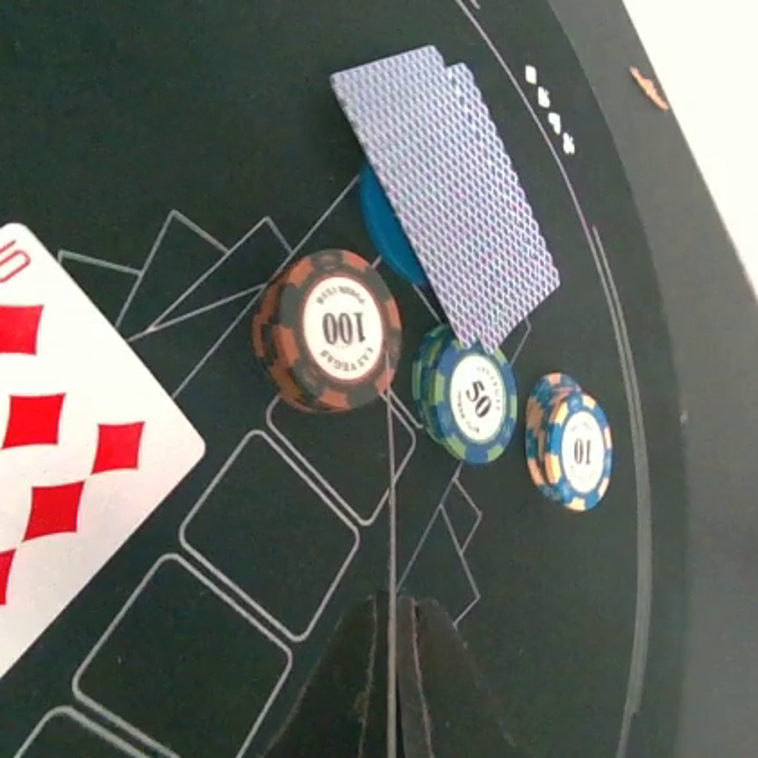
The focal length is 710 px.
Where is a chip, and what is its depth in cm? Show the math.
Pixel: (578, 434)
Endpoints: (575, 391), (575, 510)
Span in the image = 510 - 391 = 119 px
Real span: about 4.1 cm
Distance = focal length * real span / span in the image = 710 * 4.1 / 119 = 24.5 cm
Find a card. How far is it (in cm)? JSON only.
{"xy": [9, 443], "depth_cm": 13.1}
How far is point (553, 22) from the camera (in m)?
0.290
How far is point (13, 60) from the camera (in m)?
0.138
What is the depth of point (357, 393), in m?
0.177
